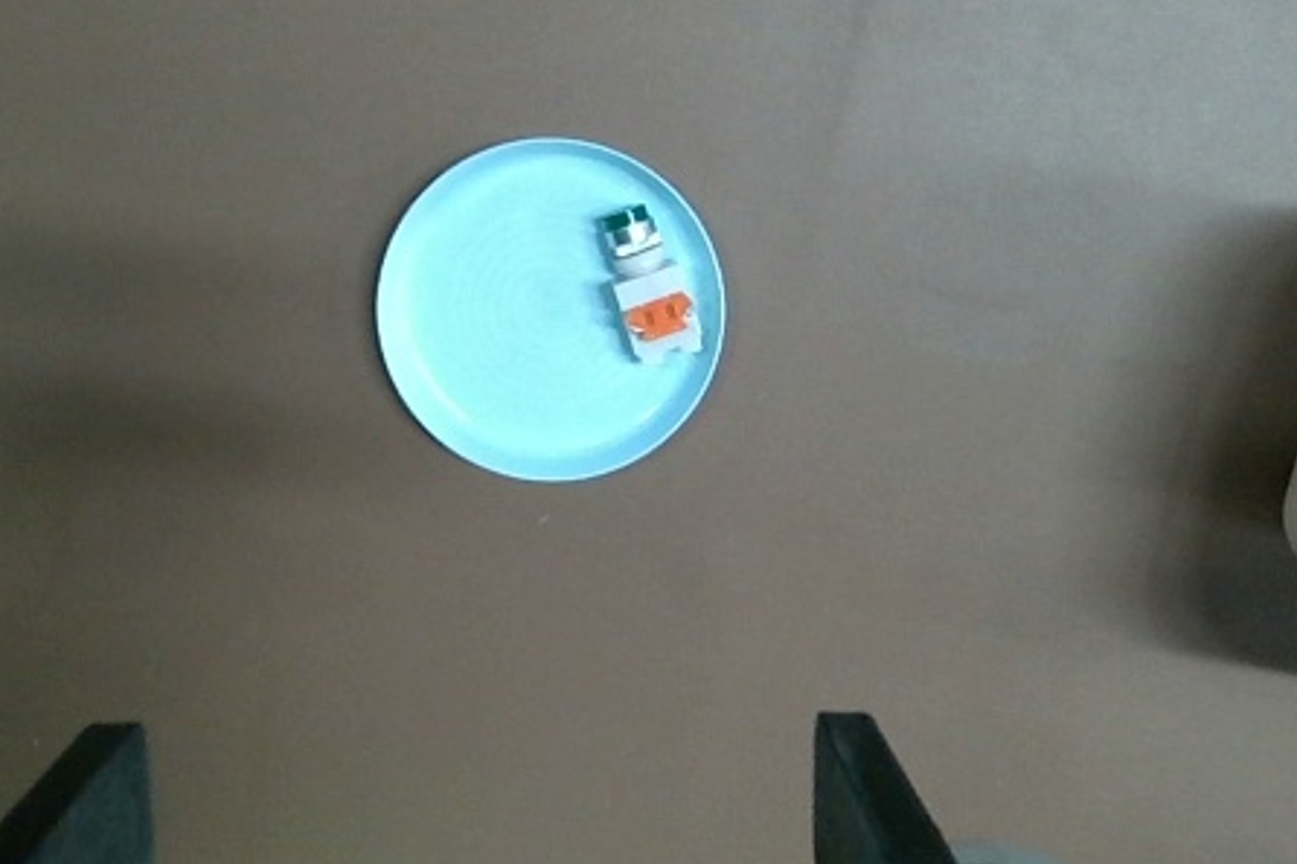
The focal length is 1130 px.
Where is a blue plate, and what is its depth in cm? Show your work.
Pixel: (513, 365)
Edge pixels: (379, 309), (725, 309)
Apparent size = 725 - 379 = 346 px
True size ≈ 18.4 cm
Distance from the camera = focal length * true size / apparent size = 1130 * 18.4 / 346 = 60.1 cm
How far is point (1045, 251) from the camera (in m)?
0.60
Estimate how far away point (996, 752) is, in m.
0.65
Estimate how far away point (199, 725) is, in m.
0.66
